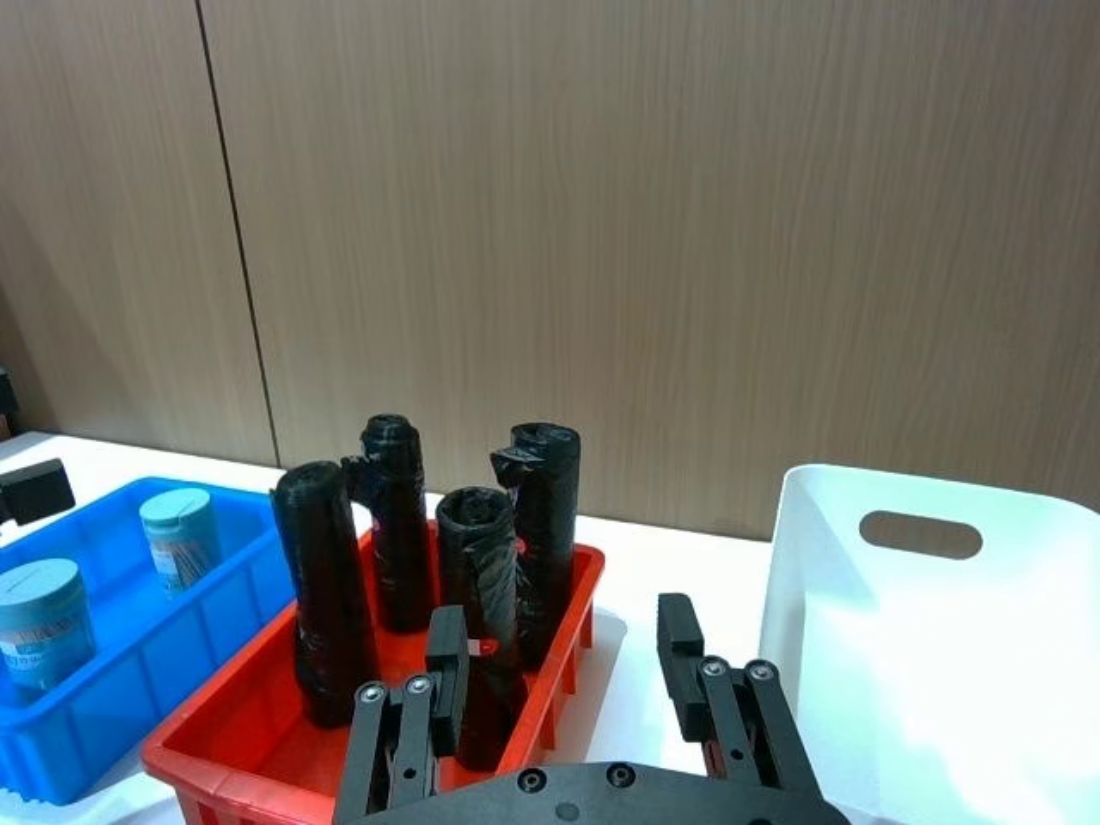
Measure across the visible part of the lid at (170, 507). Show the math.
Physical span ~ 5.1 cm
Edges: (141, 507), (208, 507)
Span in pixels = 208 - 141 = 67 px
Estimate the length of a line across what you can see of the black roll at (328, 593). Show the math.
Physical span ~ 3.7 cm
Edges: (297, 598), (363, 588)
Span in pixels = sqrt((363 - 297)**2 + (598 - 588)**2) = 67 px
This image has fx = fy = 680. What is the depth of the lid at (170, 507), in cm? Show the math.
Distance = focal length * physical span / span in pixels = 680 * 5.1 / 67 = 51.8 cm
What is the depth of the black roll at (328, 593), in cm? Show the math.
Distance = focal length * physical span / span in pixels = 680 * 3.7 / 67 = 37.6 cm
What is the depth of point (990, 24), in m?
0.441
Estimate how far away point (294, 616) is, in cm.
41.2
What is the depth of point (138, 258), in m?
0.722
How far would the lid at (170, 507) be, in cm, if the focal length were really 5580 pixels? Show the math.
Distance = focal length * physical span / span in pixels = 5580 * 5.1 / 67 = 424.7 cm
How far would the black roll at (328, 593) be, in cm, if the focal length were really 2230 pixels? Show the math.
Distance = focal length * physical span / span in pixels = 2230 * 3.7 / 67 = 123.1 cm
